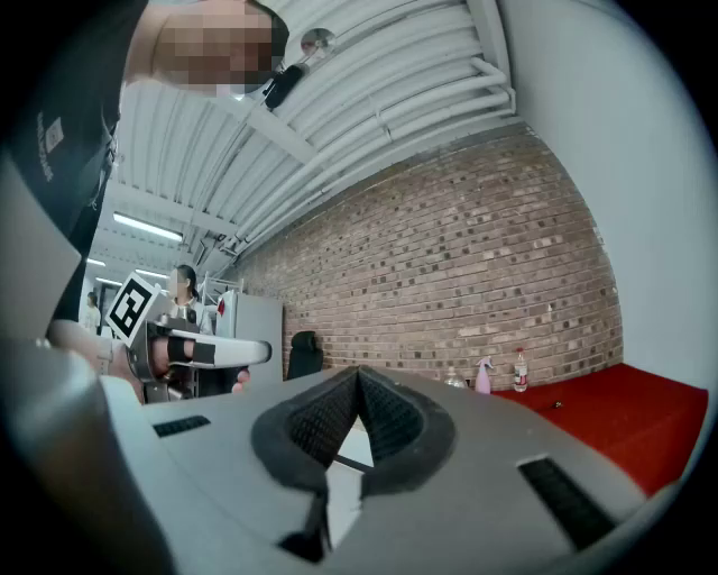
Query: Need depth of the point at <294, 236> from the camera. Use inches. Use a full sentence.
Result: The camera is separated from the point at <294, 236> by 76.4 inches.
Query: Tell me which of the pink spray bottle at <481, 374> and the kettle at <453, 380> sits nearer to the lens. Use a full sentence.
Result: Of the pink spray bottle at <481, 374> and the kettle at <453, 380>, nearest the camera position is the kettle.
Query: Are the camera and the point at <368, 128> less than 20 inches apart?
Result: no
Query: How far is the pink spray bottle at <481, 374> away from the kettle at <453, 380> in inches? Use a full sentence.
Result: The pink spray bottle at <481, 374> and the kettle at <453, 380> are 12.6 inches apart.
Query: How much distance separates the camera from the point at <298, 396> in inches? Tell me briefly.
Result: The point at <298, 396> is at a depth of 2.6 inches.
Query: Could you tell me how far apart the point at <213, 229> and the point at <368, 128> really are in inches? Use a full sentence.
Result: Between the point at <213, 229> and the point at <368, 128>, the distance is 110.7 inches.
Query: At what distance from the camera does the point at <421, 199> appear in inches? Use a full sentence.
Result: In camera coordinates, the point at <421, 199> has a depth of 44.5 inches.
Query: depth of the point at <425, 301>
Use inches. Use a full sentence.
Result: The estimated depth of the point at <425, 301> from the camera is 39.7 inches.
